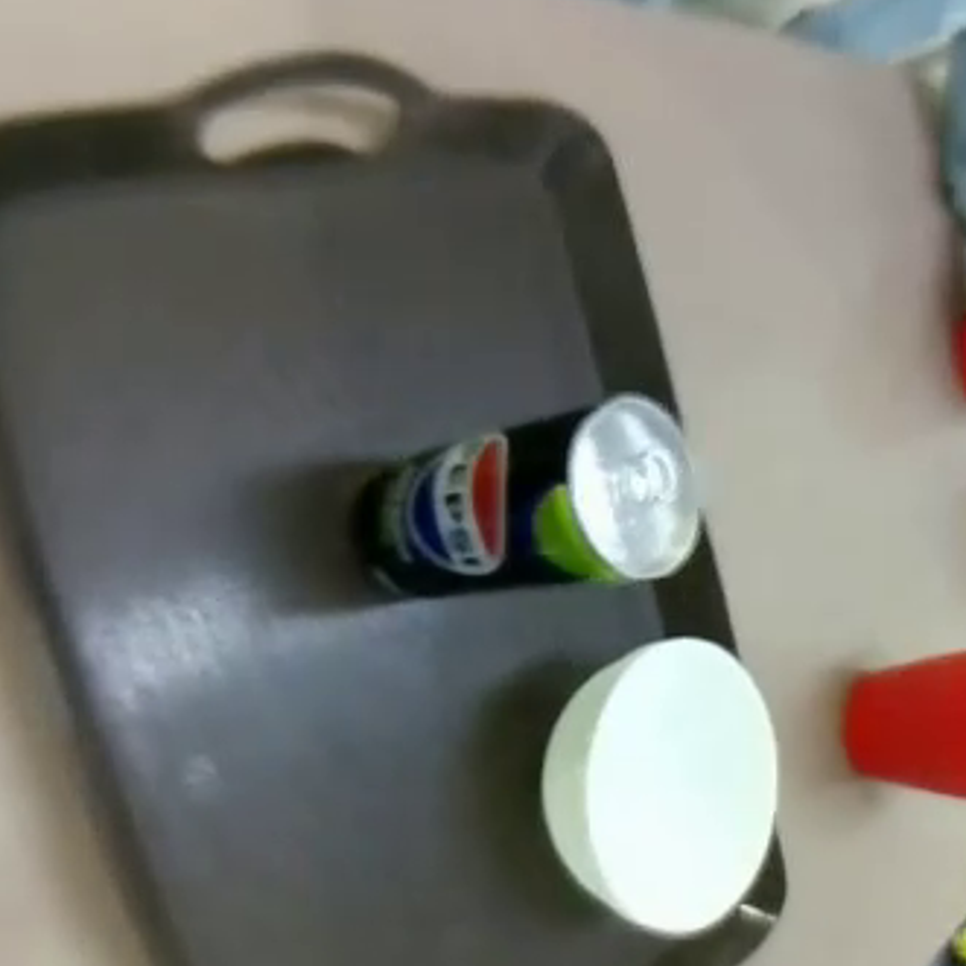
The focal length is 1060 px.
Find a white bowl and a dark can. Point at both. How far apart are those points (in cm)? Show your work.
White bowl: at (661, 780), depth ≈ 39.0 cm
Dark can: at (535, 497), depth ≈ 28.8 cm
Difference in the image plane ≈ 10.0 cm
Depth difference = 39.0 - 28.8 = 10.2 cm
Total distance = √(difference in the image plane² + depth difference²) = √(10.0² + 10.2²) = 14.3 cm
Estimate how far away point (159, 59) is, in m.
0.31
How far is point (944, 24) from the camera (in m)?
0.60
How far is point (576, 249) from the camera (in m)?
0.44
